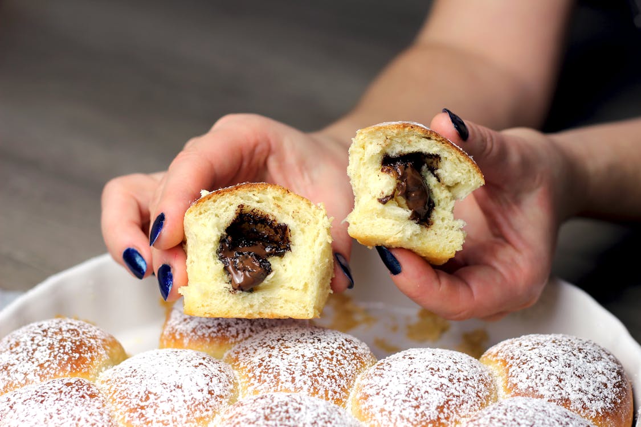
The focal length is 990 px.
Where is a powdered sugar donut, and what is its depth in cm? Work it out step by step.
Position in the image: (301, 362)
Endpoints: (225, 360), (374, 362)
Span in the image = √((374 − 225)² + (362 − 360)²) = 149 px
True span ≈ 6.1 cm
Distance = focal length × true span / span in the image = 990 × 6.1 / 149 = 40.5 cm
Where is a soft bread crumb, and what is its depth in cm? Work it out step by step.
Position in the image: (288, 270)
Endpoints: (185, 250), (333, 261)
Span in the image = √((333 − 185)² + (261 − 250)²) = 148 px
True span ≈ 5.9 cm
Distance = focal length × true span / span in the image = 990 × 5.9 / 148 = 39.5 cm
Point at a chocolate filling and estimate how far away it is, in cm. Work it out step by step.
Position in the image: (251, 247)
Endpoints: (233, 288), (266, 214)
Span in the image = √((266 − 233)² + (288 − 214)²) = 81 px
True span ≈ 3.3 cm
Distance = focal length × true span / span in the image = 990 × 3.3 / 81 = 40.3 cm
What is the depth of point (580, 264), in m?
0.588
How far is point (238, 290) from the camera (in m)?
0.397
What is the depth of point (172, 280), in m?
0.412
